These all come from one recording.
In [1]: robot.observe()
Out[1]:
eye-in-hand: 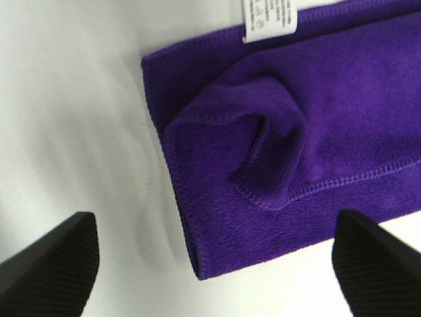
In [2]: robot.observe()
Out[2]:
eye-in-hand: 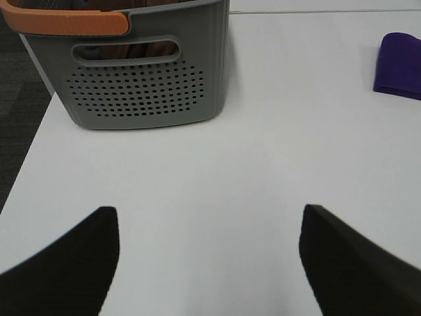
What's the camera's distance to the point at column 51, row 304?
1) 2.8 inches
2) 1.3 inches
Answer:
1)
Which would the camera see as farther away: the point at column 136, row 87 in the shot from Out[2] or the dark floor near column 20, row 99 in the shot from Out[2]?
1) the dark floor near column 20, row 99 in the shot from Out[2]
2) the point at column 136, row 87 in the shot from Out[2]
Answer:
1)
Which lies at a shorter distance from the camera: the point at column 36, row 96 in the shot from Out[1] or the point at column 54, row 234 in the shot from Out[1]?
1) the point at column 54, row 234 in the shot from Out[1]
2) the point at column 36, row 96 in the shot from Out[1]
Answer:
1)
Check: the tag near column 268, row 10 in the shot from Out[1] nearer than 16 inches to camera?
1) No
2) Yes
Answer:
2)
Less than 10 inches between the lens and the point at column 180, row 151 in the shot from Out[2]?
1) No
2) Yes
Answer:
1)
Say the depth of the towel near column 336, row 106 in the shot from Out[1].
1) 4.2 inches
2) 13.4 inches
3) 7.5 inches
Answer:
3)
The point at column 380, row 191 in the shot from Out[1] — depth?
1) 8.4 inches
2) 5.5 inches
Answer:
1)
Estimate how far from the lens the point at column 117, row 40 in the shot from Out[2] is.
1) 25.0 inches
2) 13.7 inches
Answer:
2)
